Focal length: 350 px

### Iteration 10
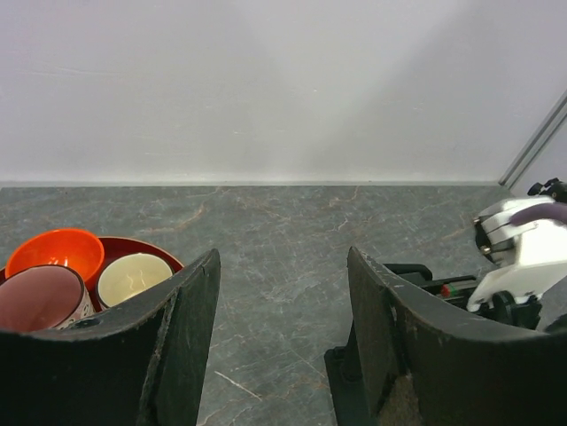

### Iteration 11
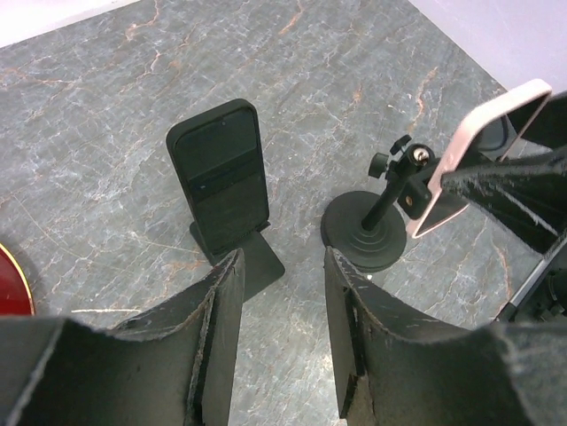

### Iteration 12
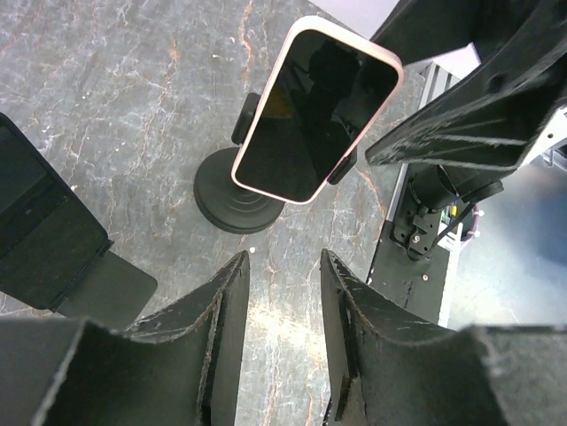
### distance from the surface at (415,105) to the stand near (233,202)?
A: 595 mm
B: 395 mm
B

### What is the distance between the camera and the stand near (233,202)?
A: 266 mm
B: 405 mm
B

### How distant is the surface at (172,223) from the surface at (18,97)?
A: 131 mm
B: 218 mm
B

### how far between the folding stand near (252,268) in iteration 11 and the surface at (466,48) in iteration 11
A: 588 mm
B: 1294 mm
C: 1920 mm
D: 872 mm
A

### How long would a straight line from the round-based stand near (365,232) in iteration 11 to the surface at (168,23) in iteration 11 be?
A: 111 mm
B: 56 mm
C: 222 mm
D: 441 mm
D

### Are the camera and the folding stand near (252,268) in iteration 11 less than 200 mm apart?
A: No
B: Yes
A

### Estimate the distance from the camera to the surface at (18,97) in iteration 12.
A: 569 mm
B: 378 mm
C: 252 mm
B

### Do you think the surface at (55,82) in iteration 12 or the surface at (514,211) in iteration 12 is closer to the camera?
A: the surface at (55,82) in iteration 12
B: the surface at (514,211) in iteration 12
A

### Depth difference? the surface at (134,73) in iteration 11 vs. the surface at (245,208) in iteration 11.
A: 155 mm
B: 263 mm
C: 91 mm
A

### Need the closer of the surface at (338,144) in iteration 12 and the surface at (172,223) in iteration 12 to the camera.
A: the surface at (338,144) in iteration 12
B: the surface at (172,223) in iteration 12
A

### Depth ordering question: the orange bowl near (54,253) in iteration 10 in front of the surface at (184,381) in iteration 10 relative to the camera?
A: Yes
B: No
B

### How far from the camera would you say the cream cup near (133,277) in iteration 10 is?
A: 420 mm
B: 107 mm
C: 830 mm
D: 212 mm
A

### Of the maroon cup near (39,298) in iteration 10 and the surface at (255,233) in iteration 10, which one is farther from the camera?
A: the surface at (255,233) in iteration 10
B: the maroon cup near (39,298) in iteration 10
A

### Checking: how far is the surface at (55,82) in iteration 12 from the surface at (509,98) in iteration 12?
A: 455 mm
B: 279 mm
A

